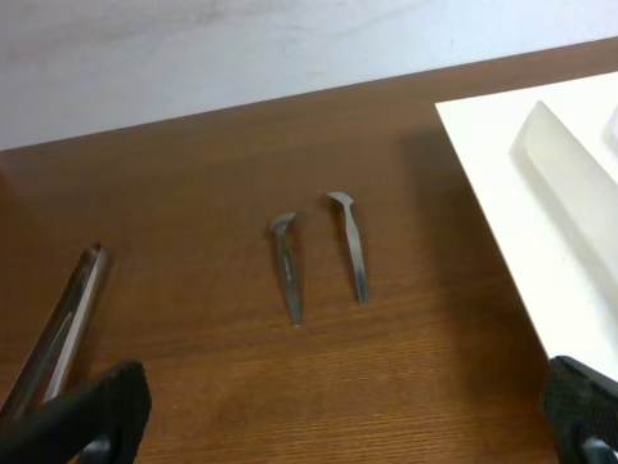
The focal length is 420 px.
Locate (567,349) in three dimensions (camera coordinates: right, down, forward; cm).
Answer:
(12.0, 5.5, 18.3)

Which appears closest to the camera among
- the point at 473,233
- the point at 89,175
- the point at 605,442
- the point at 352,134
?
the point at 605,442

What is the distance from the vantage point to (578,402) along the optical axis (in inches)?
3.03

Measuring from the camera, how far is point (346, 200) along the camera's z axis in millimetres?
377

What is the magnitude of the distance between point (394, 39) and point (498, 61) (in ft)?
0.475

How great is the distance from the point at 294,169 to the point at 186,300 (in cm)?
18.2

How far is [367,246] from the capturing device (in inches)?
13.19

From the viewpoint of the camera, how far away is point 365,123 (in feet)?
1.610

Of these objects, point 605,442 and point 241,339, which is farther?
point 241,339

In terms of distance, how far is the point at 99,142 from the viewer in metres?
0.618

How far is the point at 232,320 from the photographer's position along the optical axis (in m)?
0.311

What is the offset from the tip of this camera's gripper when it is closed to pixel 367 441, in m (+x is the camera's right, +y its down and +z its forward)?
(0.024, 0.080, 0.129)

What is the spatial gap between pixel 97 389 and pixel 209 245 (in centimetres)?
30.5

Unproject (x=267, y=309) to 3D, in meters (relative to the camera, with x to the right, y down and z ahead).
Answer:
(-0.030, 0.057, 0.311)

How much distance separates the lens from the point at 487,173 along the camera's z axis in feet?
0.988

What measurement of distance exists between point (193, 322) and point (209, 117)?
366 mm

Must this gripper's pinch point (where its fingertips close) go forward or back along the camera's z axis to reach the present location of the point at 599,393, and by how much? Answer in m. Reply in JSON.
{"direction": "back", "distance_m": 0.024}

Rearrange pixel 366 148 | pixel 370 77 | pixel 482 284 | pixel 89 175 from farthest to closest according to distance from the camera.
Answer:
pixel 370 77
pixel 89 175
pixel 366 148
pixel 482 284

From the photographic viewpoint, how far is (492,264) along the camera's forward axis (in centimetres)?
29.1

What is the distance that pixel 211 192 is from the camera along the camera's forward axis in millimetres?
450

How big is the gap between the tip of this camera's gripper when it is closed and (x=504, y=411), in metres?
0.168

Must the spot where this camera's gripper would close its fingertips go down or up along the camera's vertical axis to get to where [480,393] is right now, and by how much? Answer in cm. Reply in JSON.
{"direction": "down", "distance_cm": 5.7}

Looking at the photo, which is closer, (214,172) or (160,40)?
(214,172)

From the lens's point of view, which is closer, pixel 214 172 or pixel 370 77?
pixel 214 172

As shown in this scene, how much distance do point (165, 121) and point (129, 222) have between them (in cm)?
23.3

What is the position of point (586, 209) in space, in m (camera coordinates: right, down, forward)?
(0.206, -0.017, 0.290)

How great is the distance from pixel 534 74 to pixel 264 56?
35.1 centimetres
